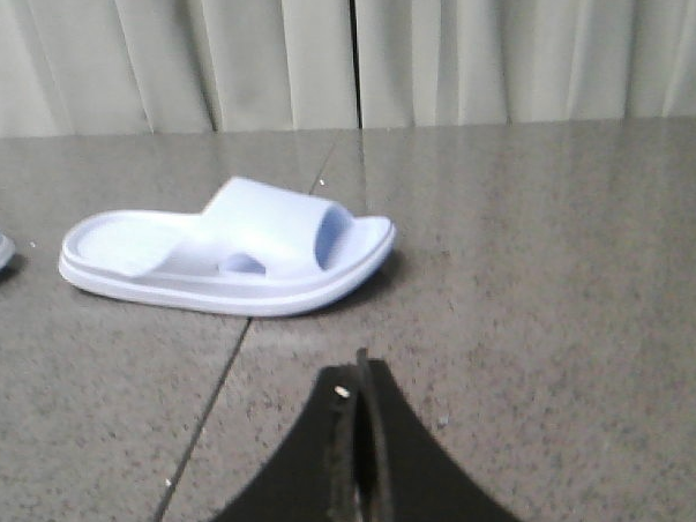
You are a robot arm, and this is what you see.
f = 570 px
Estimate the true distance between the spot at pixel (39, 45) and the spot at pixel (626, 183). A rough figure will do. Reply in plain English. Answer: The estimated distance from the spot at pixel (626, 183) to the spot at pixel (39, 45) is 0.74 m.
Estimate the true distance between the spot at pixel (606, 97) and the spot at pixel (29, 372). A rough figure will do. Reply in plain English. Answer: The estimated distance from the spot at pixel (29, 372) to the spot at pixel (606, 97) is 0.68 m.
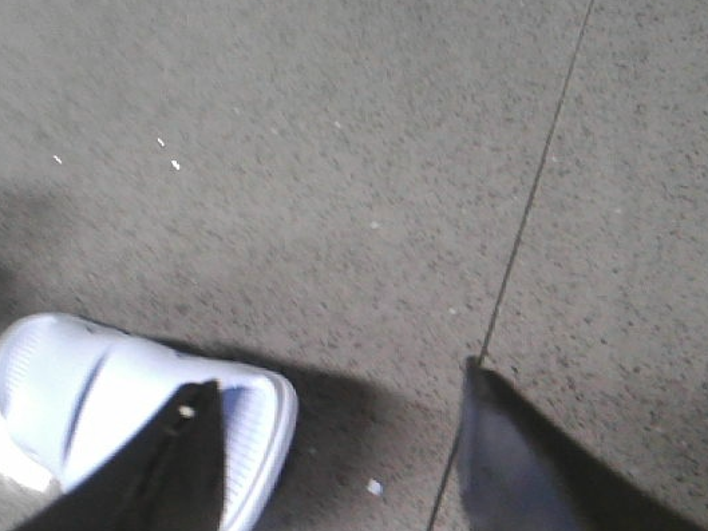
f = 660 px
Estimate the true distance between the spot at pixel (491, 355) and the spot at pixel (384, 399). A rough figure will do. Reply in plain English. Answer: The estimated distance from the spot at pixel (384, 399) to the spot at pixel (491, 355) is 0.07 m.
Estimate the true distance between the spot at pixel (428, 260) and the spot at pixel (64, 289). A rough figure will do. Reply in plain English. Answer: The estimated distance from the spot at pixel (64, 289) to the spot at pixel (428, 260) is 0.30 m.
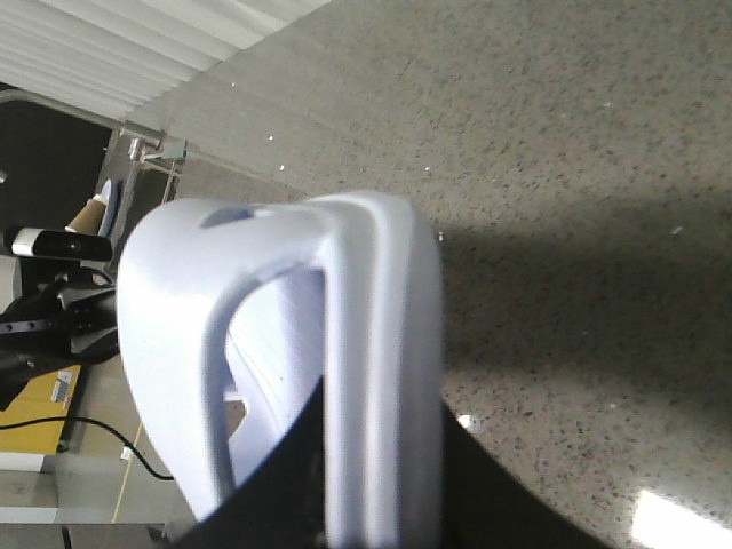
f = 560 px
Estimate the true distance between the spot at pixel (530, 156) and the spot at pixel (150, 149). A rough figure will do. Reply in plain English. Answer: The estimated distance from the spot at pixel (150, 149) to the spot at pixel (530, 156) is 1.29 m.
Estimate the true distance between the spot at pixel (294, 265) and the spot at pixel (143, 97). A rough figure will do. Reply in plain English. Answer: The estimated distance from the spot at pixel (143, 97) to the spot at pixel (294, 265) is 1.60 m.
